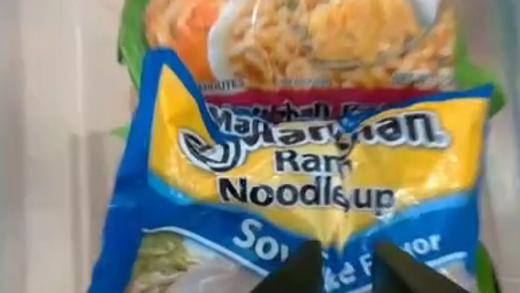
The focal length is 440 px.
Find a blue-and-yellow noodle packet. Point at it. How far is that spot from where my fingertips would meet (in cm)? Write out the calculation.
Where the fingertips would meet: pixel (349, 257), depth ≈ 10.9 cm
Blue-and-yellow noodle packet: pixel (239, 186), depth ≈ 13.0 cm
Forward = object depth - fingertip depth = 13.0 - 10.9 = 2.1 cm
Right of the fingertips ≈ -3.1 cm
Down from the fingertips ≈ -1.8 cm
Distance = √(forward² + right² + down²) = √(2.1² + (-3.1)² + (-1.8)²) = 4.2 cm
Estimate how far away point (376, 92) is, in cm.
15.3
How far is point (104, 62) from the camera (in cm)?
28.5
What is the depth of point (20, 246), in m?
0.282
